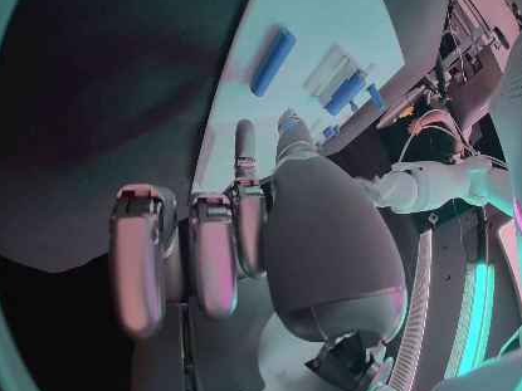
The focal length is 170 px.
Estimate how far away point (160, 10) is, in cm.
6.1
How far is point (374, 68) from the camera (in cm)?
22.4
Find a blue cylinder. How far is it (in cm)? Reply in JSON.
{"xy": [284, 40], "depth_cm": 10.5}
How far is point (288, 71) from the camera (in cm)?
15.7
